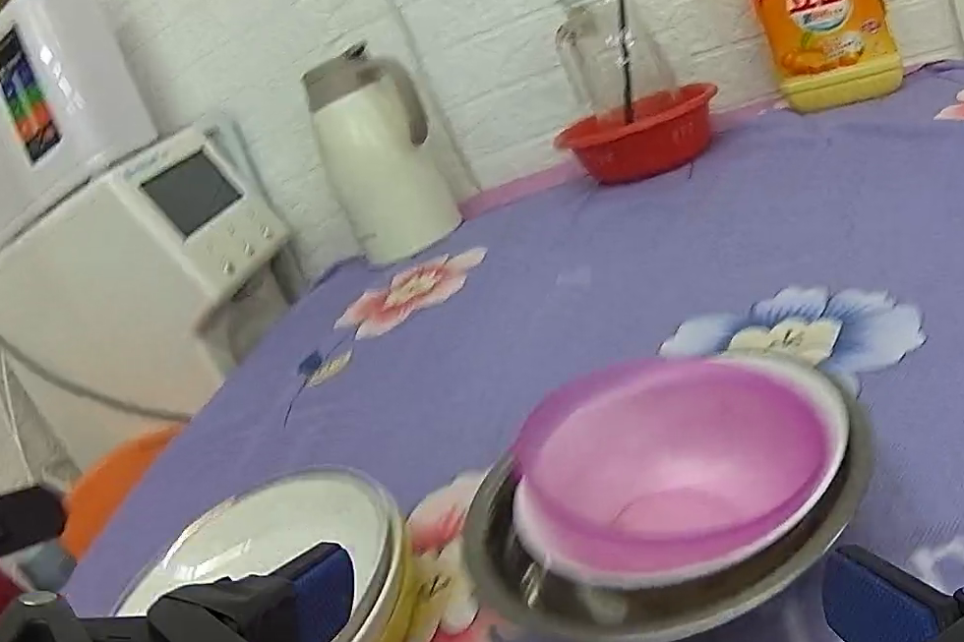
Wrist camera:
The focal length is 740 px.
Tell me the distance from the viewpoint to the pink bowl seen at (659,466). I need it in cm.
Approximately 28.0 centimeters.
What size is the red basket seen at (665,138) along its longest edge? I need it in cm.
Approximately 14.6 centimeters.
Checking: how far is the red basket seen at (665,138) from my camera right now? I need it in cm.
Approximately 71.7 centimeters.
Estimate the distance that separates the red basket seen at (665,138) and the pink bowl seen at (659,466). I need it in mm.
Approximately 516 millimeters.
